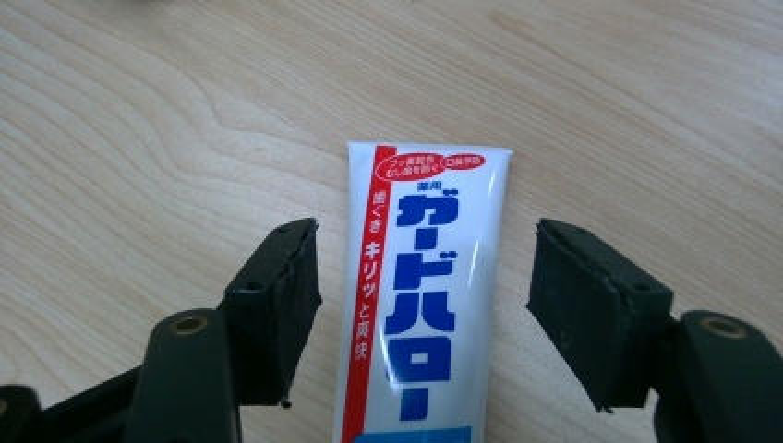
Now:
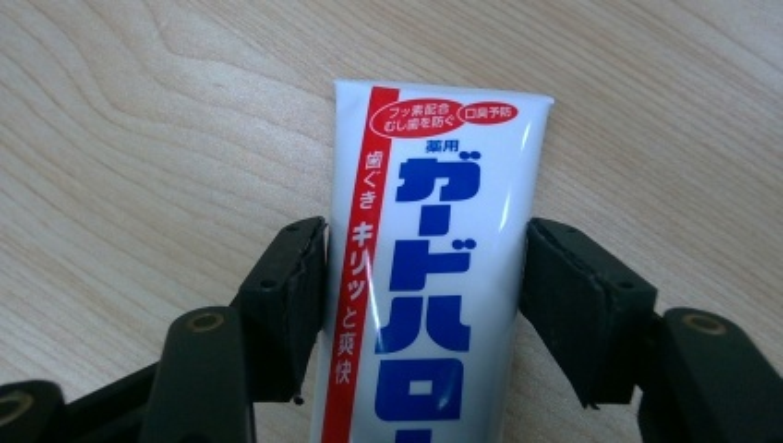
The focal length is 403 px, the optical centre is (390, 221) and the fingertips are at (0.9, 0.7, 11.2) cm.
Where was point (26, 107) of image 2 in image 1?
[112, 170]
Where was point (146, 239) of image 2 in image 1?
[201, 267]
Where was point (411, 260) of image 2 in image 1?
[409, 267]
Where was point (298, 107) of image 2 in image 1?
[319, 163]
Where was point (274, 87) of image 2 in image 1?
[300, 149]
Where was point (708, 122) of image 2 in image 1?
[633, 164]
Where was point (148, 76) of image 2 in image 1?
[205, 144]
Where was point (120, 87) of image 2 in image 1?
[183, 153]
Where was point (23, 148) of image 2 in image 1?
[108, 201]
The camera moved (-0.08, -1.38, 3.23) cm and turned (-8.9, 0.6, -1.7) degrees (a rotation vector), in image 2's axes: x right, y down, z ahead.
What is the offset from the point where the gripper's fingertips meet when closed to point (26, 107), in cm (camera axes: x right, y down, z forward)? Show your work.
Match in image 1: (112, 170)
Lens distortion: small
With the camera's turn undone = (112, 170) rotated by (8.9, -0.6, 1.7) degrees = (99, 95)
Shift in x = 99 - 26 = 73 px
Pixels from centre = 99 - 390 = -291 px
Depth = (focal length * move right - pixels from centre * move ahead) / shift = (403 * (-0.08) - (-291) * 3.23) / 73 = (-32.24 - (-939.93)) / 73 = 907.69 / 73 = 12.4 cm
Right of the camera = (x - centre x) * depth / focal length = (26 - 390) * 12.4 / 403 = -11.2 cm
Down from the camera = (y - centre y) * depth / focal length = (107 - 221) * 12.4 / 403 = -3.5 cm
Offset = (right, down, depth) - fingertips = (-11.2, -3.5, 12.4) - (0.9, 0.7, 11.2) = (-12.1, -4.2, 1.2) cm
Between the fingers? no
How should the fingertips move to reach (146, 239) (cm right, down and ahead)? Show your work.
Match in image 1: (201, 267)
Lens distortion: small
With the camera's turn undone = (201, 267) rotated by (8.9, -0.6, 1.7) degrees = (196, 199)
Shift in x = 196 - 146 = 50 px
Pixels from centre = 196 - 390 = -194 px
Depth = (focal length * move right - pixels from centre * move ahead) / shift = (403 * (-0.08) - (-194) * 3.23) / 50 = (-32.24 - (-626.62)) / 50 = 594.38 / 50 = 11.9 cm
Right of the camera = (x - centre x) * depth / focal length = (146 - 390) * 11.9 / 403 = -7.2 cm
Down from the camera = (y - centre y) * depth / focal length = (239 - 221) * 11.9 / 403 = 0.5 cm
Offset = (right, down, depth) - fingertips = (-7.2, 0.5, 11.9) - (0.9, 0.7, 11.2) = (-8.1, -0.2, 0.7) cm
Between the fingers? no
